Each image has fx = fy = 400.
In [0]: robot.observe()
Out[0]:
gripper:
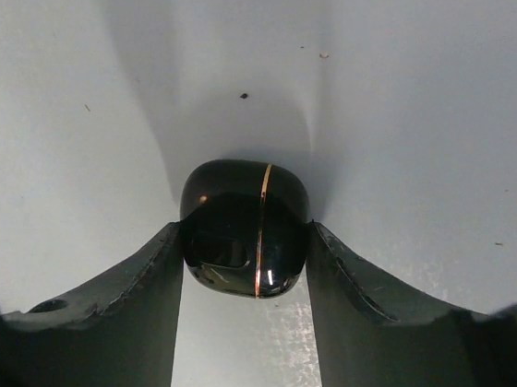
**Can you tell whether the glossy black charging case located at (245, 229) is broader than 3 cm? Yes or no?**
yes

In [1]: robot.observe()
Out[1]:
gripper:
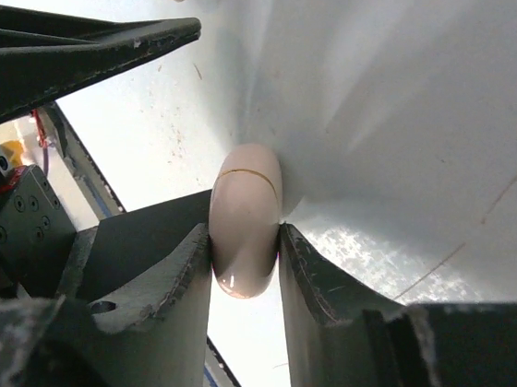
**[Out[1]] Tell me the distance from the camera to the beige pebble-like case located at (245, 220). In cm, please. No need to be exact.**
12 cm

